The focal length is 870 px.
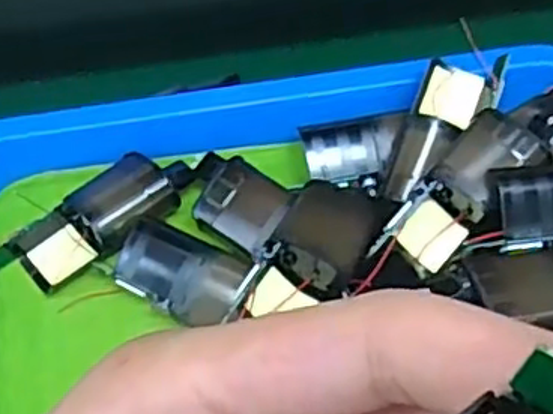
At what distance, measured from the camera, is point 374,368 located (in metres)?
0.127

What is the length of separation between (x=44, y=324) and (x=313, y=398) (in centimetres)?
28.0

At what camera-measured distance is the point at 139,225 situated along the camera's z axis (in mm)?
386

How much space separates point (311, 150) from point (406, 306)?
0.291m

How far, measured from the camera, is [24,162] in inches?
16.12

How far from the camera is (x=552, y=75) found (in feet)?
1.414

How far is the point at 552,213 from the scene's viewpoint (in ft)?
1.218

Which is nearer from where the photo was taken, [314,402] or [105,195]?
[314,402]

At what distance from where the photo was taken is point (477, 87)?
416 mm

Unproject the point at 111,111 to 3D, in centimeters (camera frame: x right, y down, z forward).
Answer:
(-8.3, -4.8, 42.7)

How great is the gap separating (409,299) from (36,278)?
298mm

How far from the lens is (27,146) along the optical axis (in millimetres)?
410

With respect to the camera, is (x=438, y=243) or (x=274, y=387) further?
(x=438, y=243)

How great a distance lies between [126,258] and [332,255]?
9.2 centimetres

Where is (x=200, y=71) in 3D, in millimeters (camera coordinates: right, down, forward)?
(-85, -151, 953)

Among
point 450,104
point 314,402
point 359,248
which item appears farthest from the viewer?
point 450,104

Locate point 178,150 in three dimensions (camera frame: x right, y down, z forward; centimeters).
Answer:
(-5.0, -2.8, 43.4)

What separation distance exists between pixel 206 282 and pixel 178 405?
0.235 meters

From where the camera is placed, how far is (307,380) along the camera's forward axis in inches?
5.10

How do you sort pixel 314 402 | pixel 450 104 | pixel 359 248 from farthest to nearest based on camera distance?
1. pixel 450 104
2. pixel 359 248
3. pixel 314 402

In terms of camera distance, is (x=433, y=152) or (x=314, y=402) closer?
(x=314, y=402)

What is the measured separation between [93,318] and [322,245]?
109 mm

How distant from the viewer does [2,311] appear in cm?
39.0
